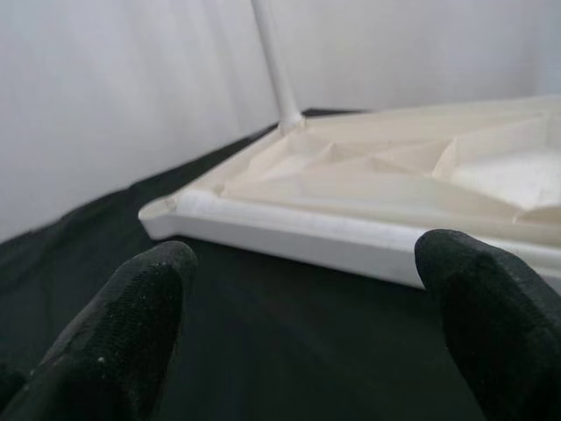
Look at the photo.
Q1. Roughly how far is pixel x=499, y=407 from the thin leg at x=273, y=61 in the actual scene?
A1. Around 47.4cm, point to point.

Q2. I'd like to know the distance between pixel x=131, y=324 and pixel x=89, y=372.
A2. Just about 1.0cm.

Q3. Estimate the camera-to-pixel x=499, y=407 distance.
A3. Roughly 6.7cm from the viewpoint.

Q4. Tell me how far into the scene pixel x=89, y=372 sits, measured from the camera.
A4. Roughly 5.6cm.

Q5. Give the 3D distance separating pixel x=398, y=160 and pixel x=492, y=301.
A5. The distance is about 26.7cm.

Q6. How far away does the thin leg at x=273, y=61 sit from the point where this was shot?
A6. That's 47.4cm.

